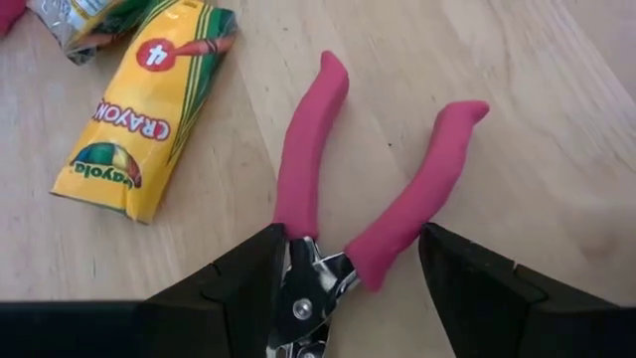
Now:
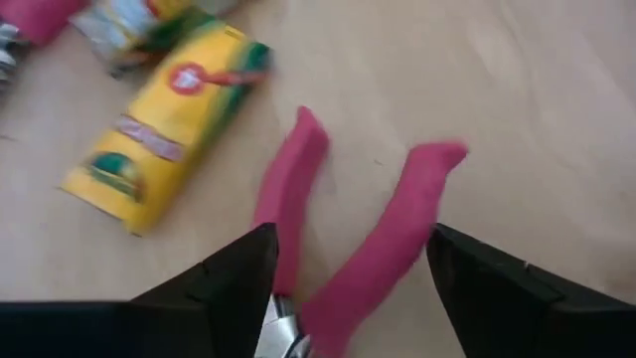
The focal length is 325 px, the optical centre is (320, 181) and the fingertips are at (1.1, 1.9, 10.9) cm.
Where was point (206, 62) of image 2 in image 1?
[172, 35]
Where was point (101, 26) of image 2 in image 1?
[58, 7]
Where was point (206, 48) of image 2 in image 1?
[168, 21]
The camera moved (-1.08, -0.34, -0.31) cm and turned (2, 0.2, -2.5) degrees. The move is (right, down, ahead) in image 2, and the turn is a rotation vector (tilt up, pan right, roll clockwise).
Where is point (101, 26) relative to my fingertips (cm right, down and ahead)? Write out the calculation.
Match in image 1: (58, 7)
Lens distortion: small
Without the rotation = (58, 7) rotated by (-2, -0.2, 2.5) degrees = (68, 10)
Parallax in x = 68 - 101 = -33 px
Pixels from centre = 68 - 320 = -252 px
Depth = (focal length * move right - pixels from centre * move ahead) / parallax = (325 * (-1.08) - (-252) * (-0.31)) / (-33) = (-351 - 78.12) / (-33) = -429.12 / (-33) = 13.0 cm
Right of the camera ≈ -8.9 cm
Down from the camera ≈ -6.3 cm
Offset = (right, down, depth) - fingertips = (-8.9, -6.3, 13.0) - (1.1, 1.9, 10.9) = (-10.0, -8.2, 2.1) cm
Would the fingertips close on that exact spot? no
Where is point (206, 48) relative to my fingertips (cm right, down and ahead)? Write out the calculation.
Match in image 1: (168, 21)
Lens distortion: small
Without the rotation = (168, 21) rotated by (-2, -0.2, 2.5) degrees = (176, 28)
Parallax in x = 176 - 206 = -30 px
Pixels from centre = 176 - 320 = -144 px
Depth = (focal length * move right - pixels from centre * move ahead) / parallax = (325 * (-1.08) - (-144) * (-0.31)) / (-30) = (-351 - 44.64) / (-30) = -395.64 / (-30) = 13.2 cm
Right of the camera = (x - centre x) * depth / focal length = (206 - 320) * 13.2 / 325 = -4.6 cm
Down from the camera = (y - centre y) * depth / focal length = (48 - 181) * 13.2 / 325 = -5.4 cm
Offset = (right, down, depth) - fingertips = (-4.6, -5.4, 13.2) - (1.1, 1.9, 10.9) = (-5.7, -7.3, 2.3) cm
Would the fingertips close on that exact spot? no
